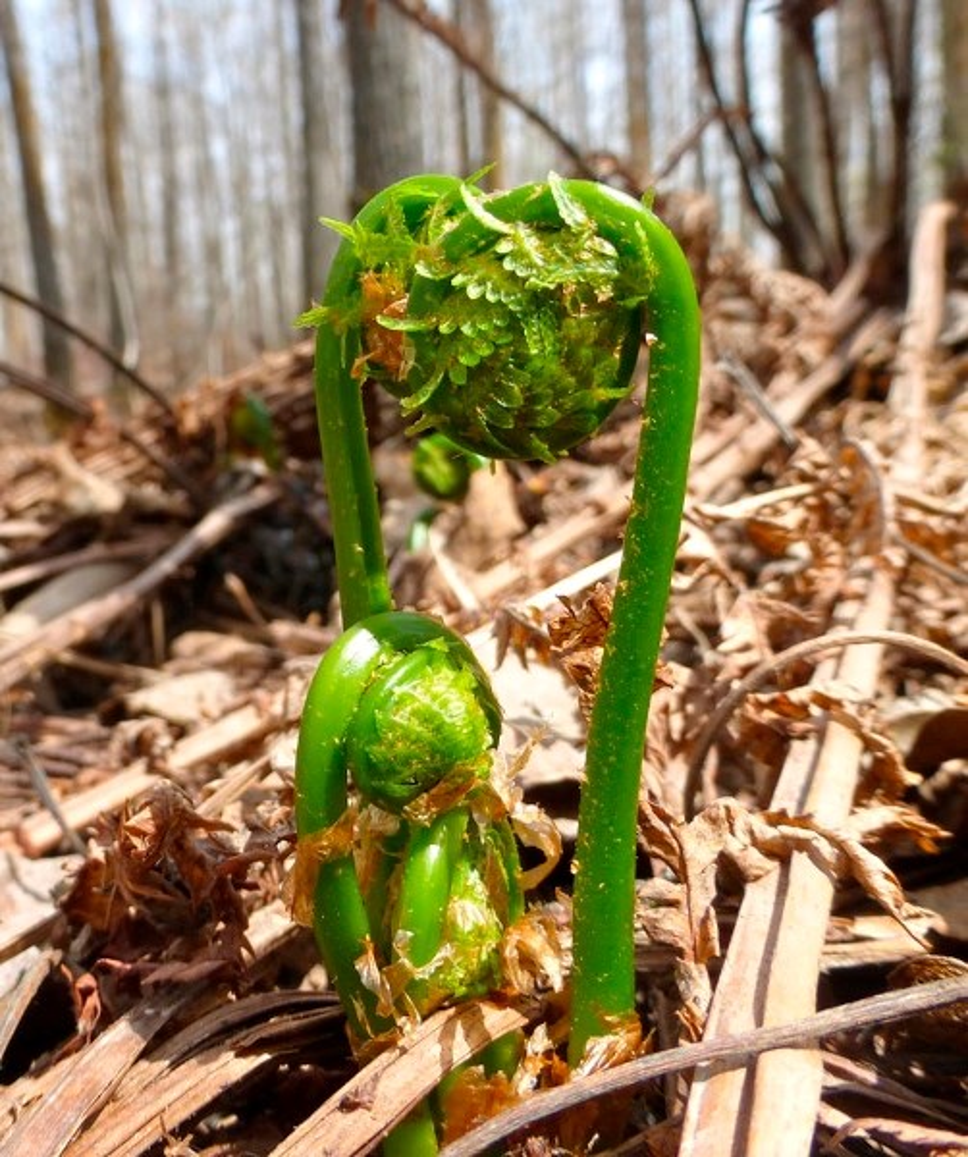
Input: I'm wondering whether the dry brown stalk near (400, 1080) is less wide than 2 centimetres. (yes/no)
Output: Yes.
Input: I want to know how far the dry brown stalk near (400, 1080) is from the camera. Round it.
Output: 22 centimetres.
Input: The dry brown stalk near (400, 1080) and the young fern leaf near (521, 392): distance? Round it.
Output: 9 centimetres.
